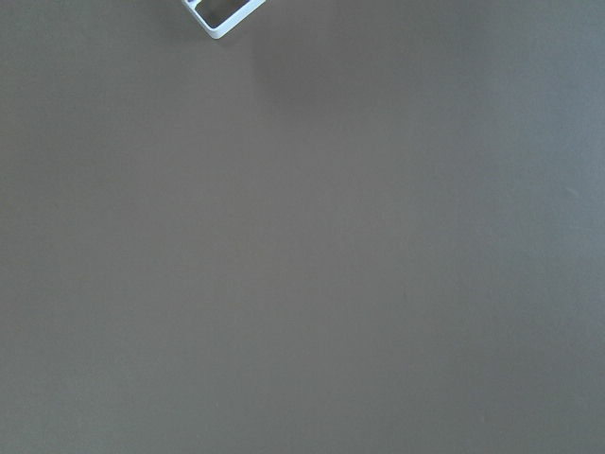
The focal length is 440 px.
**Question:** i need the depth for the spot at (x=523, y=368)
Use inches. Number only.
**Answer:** 13.3

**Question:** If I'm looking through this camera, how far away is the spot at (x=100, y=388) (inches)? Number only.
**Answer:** 12.6

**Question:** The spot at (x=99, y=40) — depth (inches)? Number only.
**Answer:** 12.6

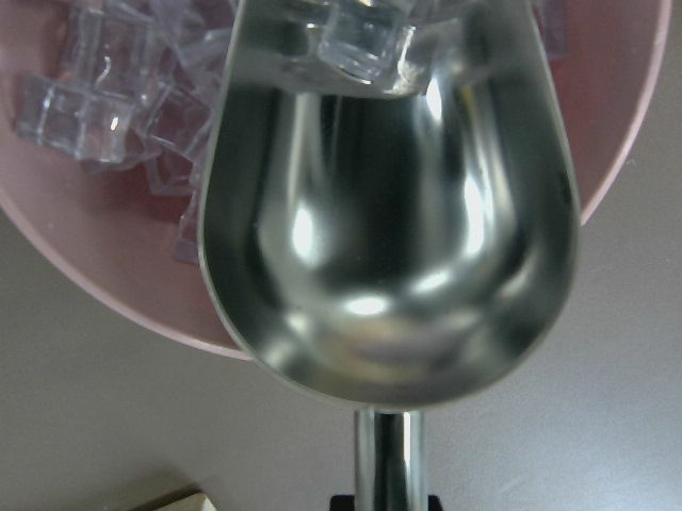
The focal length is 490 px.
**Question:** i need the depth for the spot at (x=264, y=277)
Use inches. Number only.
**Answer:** 5.3

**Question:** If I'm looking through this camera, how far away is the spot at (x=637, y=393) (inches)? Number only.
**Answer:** 11.9

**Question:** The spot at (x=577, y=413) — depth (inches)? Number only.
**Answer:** 11.9

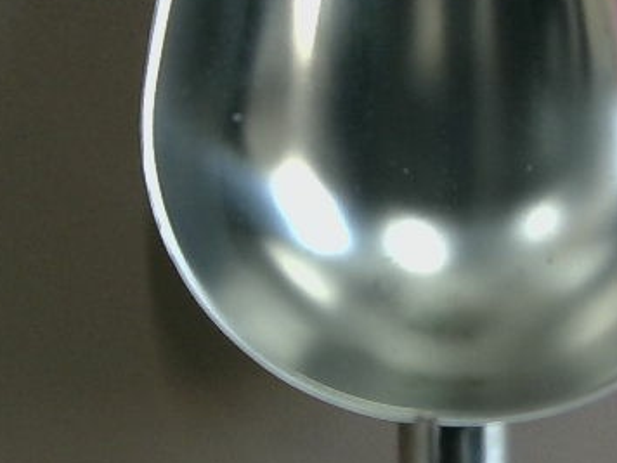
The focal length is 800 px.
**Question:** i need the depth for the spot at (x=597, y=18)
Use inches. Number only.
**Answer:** 5.4

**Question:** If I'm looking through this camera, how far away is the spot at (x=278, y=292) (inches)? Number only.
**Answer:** 5.2

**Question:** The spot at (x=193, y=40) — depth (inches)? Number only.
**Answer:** 5.2

